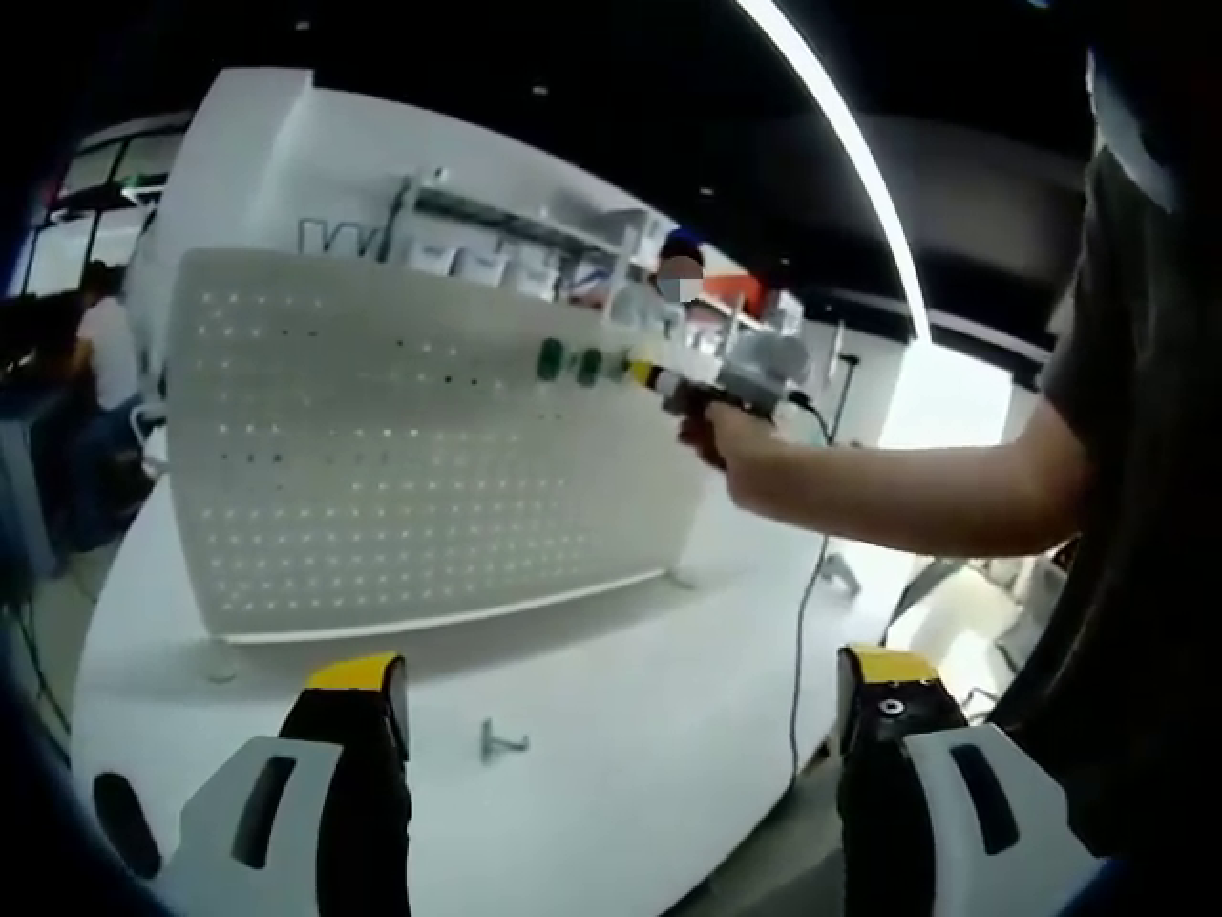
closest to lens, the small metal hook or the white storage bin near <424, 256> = the small metal hook
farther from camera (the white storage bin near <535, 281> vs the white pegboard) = the white storage bin
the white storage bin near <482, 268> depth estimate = 2000mm
